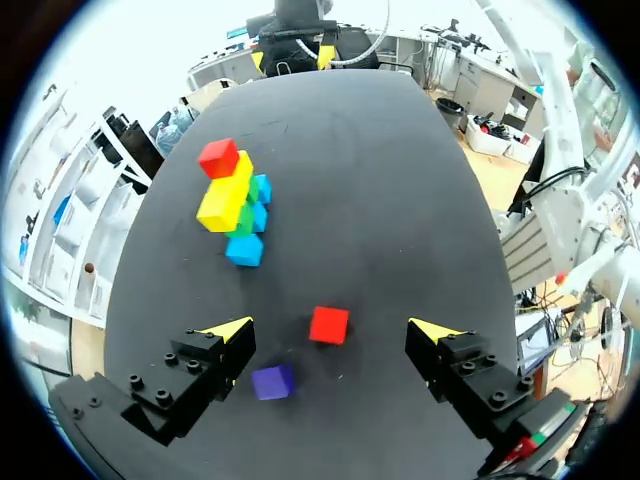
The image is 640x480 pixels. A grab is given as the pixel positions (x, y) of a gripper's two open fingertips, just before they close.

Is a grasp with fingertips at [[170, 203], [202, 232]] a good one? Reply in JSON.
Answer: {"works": false, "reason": "slips"}

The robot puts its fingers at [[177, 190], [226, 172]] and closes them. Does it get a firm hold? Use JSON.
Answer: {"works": false, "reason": "finger_hits_object"}

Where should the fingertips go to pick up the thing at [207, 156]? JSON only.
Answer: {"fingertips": [[197, 188], [256, 163]]}

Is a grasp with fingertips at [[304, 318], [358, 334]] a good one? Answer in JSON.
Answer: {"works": true}

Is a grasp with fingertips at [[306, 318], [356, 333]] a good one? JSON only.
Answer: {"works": true}

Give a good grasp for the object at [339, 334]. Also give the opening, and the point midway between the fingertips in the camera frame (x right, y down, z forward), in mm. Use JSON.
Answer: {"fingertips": [[305, 323], [357, 330]], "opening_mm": 52, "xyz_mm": [1, 82, 198]}

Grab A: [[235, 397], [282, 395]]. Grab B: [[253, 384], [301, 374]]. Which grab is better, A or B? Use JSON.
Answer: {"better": "B", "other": "finger_hits_object"}

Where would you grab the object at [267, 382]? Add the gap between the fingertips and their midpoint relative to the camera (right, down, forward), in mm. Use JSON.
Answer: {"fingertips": [[251, 377], [304, 380]], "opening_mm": 58, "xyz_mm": [-53, 136, 176]}

